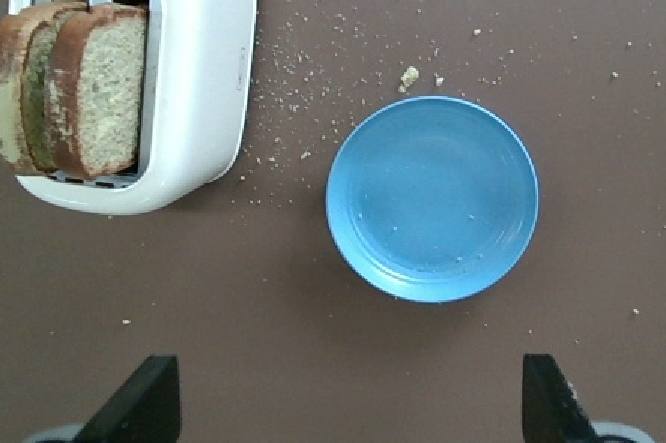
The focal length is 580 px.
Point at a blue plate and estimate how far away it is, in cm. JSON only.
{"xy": [433, 186], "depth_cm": 55.9}
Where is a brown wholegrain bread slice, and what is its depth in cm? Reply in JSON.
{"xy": [26, 35], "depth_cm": 32.9}
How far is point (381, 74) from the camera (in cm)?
54.9
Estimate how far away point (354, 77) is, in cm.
55.0
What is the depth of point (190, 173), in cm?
43.3
